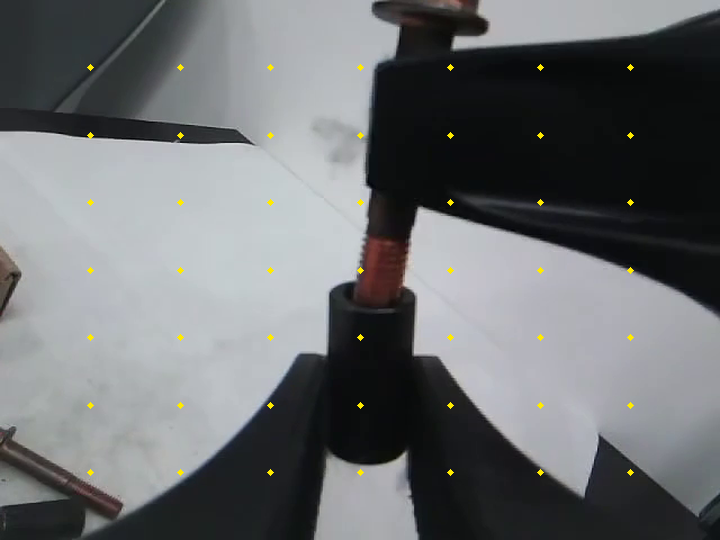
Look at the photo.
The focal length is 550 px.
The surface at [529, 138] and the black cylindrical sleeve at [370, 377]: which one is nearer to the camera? surface at [529, 138]
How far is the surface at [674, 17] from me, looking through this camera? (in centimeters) 56.9
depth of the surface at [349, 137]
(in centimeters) 75.8
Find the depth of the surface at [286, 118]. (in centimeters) 80.3
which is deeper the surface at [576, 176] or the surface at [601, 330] surface at [601, 330]
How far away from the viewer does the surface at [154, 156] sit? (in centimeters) 62.2
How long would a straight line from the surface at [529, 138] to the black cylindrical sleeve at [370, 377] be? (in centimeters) 5.1
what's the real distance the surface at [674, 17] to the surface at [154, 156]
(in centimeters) 56.6
